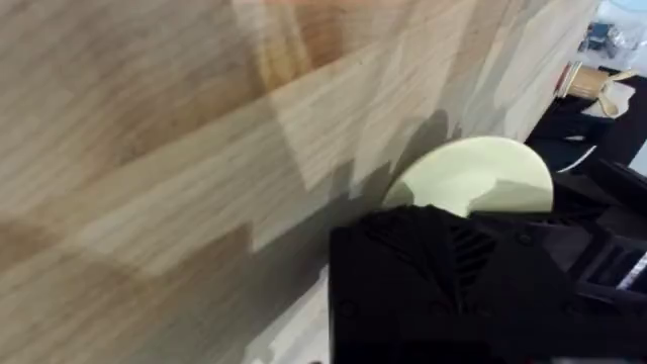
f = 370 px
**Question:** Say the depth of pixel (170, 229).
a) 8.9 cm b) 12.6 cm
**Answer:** a)

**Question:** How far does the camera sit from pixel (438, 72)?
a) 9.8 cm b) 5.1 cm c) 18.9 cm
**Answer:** c)

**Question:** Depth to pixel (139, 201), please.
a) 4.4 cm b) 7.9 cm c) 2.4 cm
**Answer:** b)

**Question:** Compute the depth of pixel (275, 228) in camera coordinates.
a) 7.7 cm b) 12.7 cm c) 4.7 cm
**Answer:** b)

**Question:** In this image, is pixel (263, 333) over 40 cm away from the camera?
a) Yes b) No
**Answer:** b)

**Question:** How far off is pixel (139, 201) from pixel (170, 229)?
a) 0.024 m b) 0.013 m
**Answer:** b)

